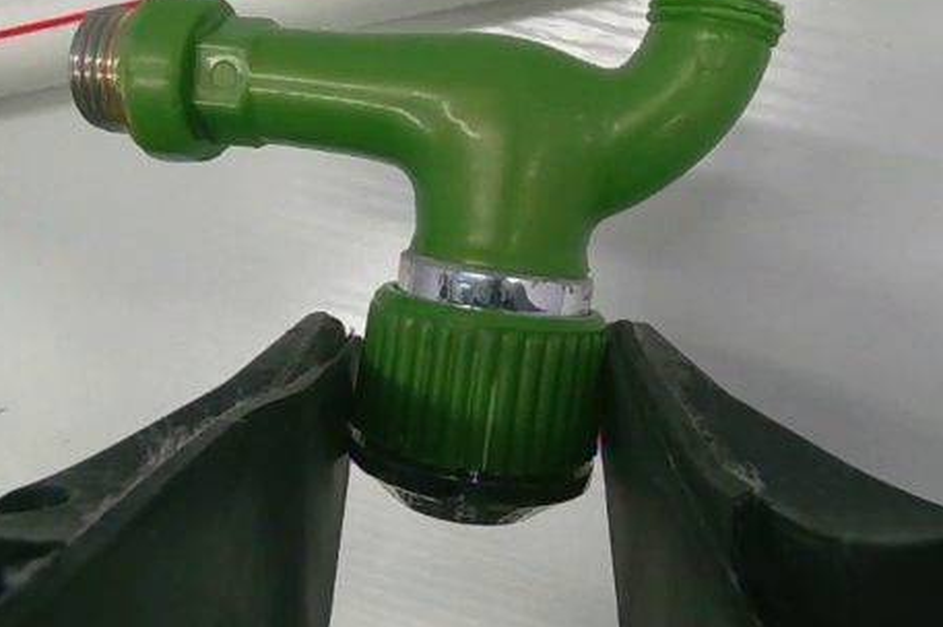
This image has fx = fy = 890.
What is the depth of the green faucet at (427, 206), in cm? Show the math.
True span ≈ 6.9 cm
Opposite edges: (426, 37), (431, 513)
Apparent span = √((431 - 426)² + (513 - 37)²) = 476 px
Depth = focal length × true span / apparent span = 890 × 6.9 / 476 = 12.9 cm
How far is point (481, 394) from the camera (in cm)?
12.0
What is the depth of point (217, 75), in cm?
13.4
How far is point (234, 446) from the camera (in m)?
0.088
